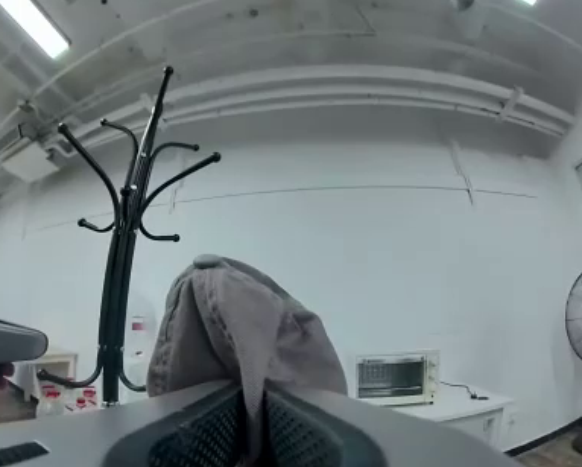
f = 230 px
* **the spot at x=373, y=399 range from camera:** 1.0 m.
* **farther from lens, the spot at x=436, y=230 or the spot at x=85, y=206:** The spot at x=85, y=206.
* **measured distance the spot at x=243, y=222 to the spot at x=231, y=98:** 1.1 m.
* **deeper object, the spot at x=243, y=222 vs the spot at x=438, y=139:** The spot at x=438, y=139.
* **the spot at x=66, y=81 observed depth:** 1.8 m.
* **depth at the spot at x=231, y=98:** 1.9 m.
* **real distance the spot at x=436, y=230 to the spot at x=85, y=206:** 3.7 m.
